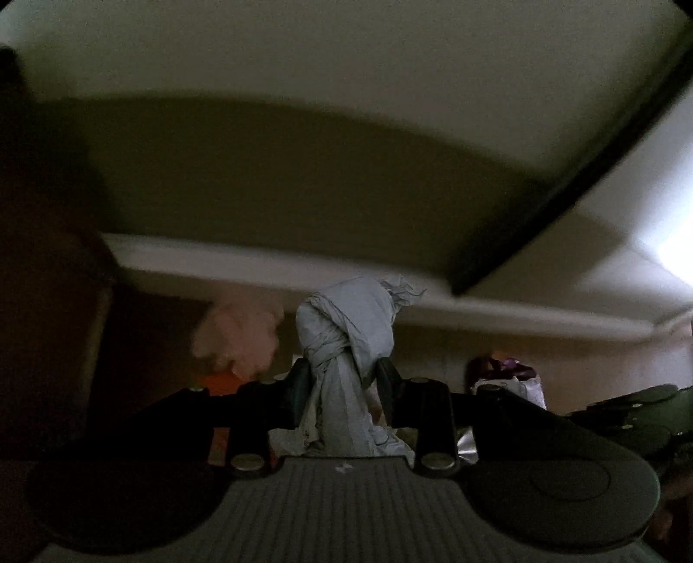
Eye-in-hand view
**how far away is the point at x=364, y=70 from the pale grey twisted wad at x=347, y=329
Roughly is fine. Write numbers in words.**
one hundred ninety-five millimetres

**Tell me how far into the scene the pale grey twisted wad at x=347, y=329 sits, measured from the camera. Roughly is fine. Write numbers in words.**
one hundred twenty-four millimetres

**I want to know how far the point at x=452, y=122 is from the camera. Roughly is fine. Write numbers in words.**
two hundred forty-five millimetres

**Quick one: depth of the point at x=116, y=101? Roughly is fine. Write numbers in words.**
one hundred ninety-nine millimetres

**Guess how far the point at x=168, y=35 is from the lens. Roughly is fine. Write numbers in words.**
one hundred fifty-six millimetres

